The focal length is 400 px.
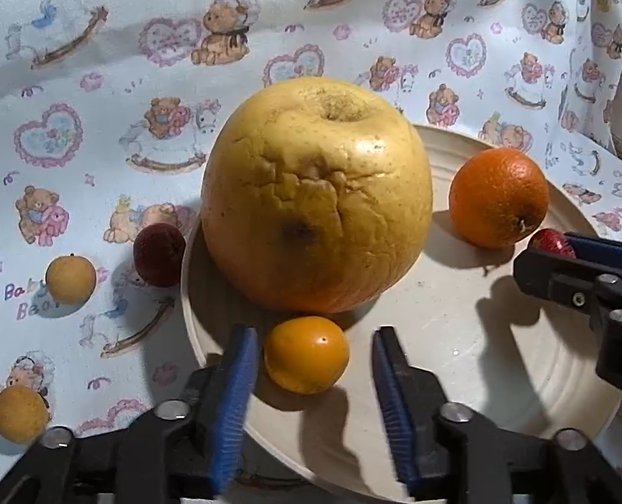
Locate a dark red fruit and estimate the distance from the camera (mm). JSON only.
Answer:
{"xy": [159, 254], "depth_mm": 159}

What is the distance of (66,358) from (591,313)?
0.203 metres

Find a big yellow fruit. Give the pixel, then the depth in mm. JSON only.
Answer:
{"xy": [318, 197], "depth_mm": 111}

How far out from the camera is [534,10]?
0.227 metres

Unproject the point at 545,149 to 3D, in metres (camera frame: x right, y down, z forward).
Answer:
(0.196, -0.083, 0.281)

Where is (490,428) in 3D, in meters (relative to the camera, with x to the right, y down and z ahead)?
(0.037, 0.037, 0.071)

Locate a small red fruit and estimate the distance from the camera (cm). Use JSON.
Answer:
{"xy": [548, 241], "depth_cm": 14.4}

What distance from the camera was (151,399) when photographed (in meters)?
0.137

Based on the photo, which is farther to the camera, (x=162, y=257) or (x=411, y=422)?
(x=162, y=257)

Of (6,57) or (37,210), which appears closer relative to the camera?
(6,57)

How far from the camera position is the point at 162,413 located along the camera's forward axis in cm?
7.9

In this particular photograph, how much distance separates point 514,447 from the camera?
0.069m

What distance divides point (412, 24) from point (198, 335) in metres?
0.209

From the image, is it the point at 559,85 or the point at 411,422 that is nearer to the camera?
the point at 411,422

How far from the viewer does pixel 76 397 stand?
0.133 meters

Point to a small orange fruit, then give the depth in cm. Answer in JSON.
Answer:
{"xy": [307, 353], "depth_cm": 12.4}

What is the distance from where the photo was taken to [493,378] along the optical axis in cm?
14.2

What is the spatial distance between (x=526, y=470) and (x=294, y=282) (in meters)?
0.085

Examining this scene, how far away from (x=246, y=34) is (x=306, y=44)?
0.035m

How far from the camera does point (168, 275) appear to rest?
0.533ft

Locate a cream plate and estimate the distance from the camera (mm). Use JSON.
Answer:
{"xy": [493, 371], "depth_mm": 144}

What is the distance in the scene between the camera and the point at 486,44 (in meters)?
0.237
